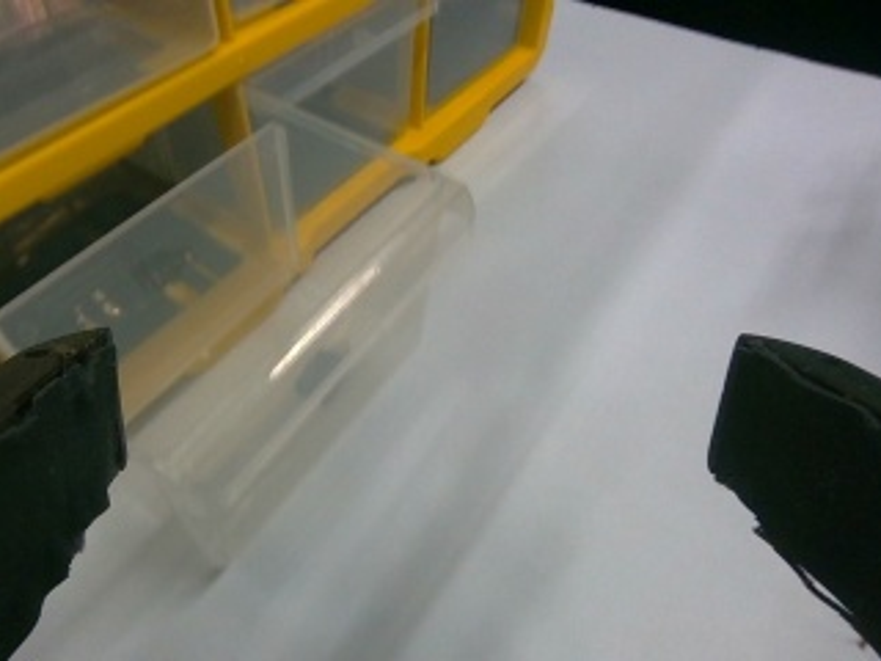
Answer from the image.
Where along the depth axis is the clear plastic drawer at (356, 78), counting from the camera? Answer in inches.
10

